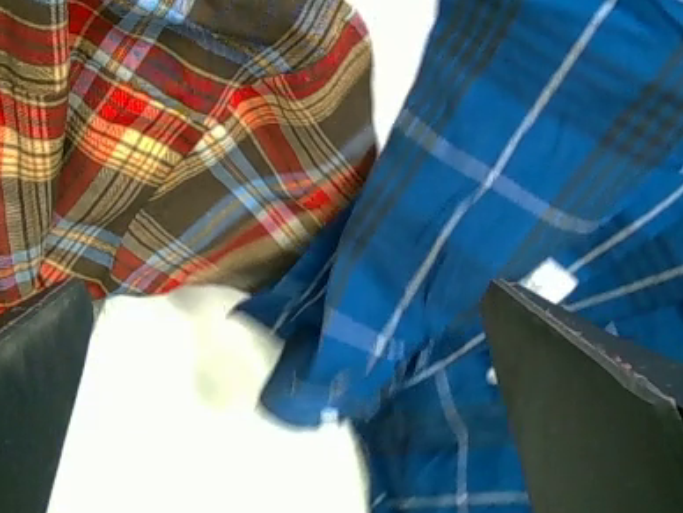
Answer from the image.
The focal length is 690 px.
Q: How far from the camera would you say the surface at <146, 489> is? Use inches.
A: 19.5 in
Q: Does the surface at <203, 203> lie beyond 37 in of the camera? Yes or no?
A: no
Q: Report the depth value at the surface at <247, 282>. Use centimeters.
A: 45.0 cm
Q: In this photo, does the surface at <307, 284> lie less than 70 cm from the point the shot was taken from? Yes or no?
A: yes
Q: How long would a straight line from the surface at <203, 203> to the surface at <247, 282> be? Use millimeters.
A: 86 mm
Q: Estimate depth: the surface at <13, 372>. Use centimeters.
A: 10.7 cm
